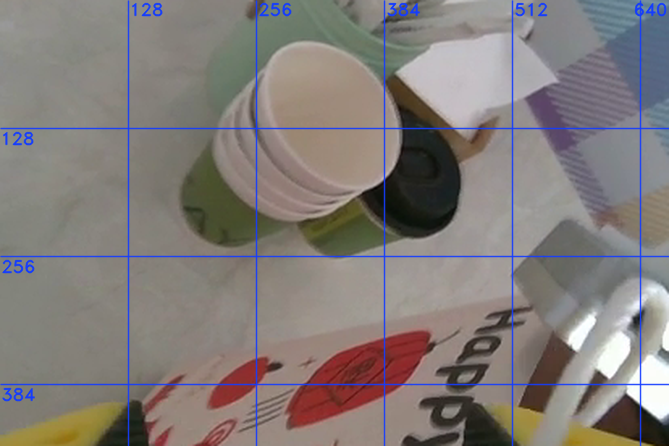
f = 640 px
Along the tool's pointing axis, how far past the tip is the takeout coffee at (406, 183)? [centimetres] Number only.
29.5
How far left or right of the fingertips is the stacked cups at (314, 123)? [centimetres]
right by 0.8
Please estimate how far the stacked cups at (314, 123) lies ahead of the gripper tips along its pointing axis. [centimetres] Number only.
29.2
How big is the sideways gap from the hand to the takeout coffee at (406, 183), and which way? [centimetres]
right by 6.6
